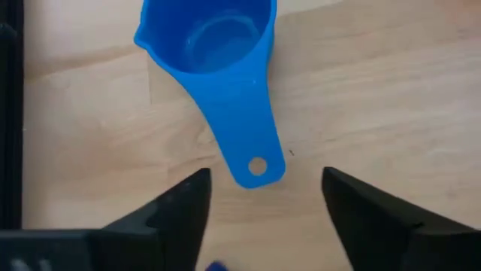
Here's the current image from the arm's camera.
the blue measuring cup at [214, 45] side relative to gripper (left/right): left
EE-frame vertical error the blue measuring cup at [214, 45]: up by 5.8cm
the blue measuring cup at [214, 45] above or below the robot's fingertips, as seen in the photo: above
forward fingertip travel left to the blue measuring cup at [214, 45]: 9.9cm
